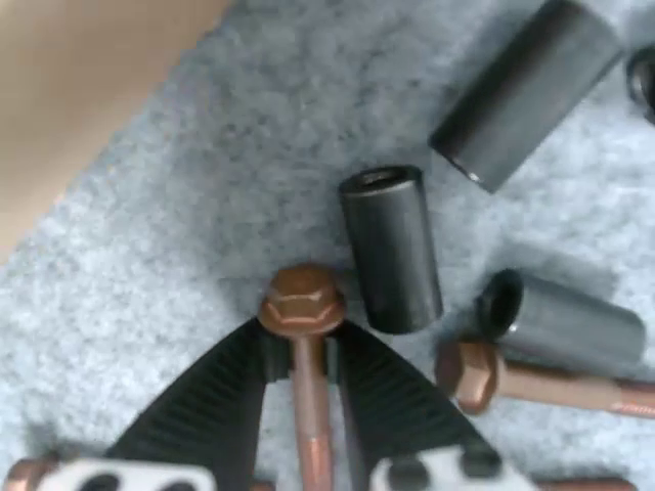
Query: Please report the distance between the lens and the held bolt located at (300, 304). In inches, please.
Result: approximately 3.9 inches
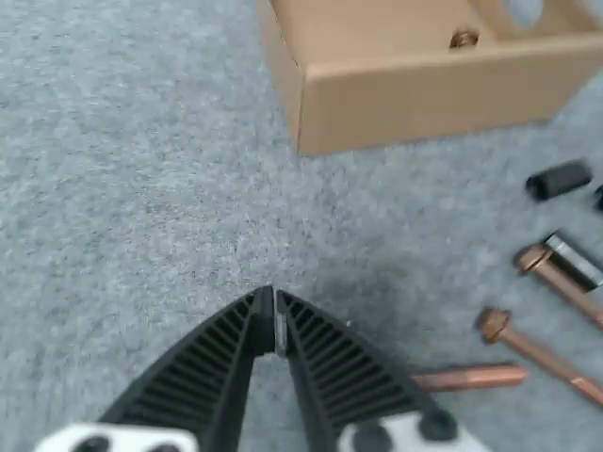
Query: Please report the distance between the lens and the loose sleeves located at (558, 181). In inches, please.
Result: approximately 10.0 inches
